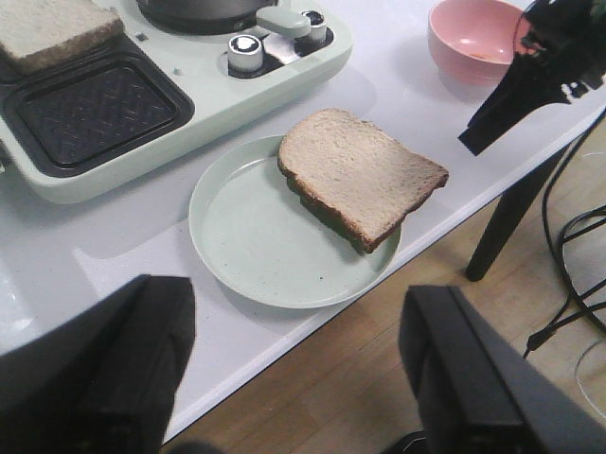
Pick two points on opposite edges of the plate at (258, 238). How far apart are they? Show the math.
Actual span: about 17.4 cm
Edge pixels: (205, 172), (359, 294)
Span in pixels = sqrt((359 - 205)^2 + (294 - 172)^2) = 196 px
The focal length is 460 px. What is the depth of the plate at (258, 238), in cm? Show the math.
Distance = focal length * actual span / span in pixels = 460 * 17.4 / 196 = 40.8 cm
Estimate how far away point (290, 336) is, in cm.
35.8
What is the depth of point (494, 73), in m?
0.50
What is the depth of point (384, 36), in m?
0.61
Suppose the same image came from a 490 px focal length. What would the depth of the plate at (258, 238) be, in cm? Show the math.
Distance = focal length * actual span / span in pixels = 490 * 17.4 / 196 = 43.5 cm
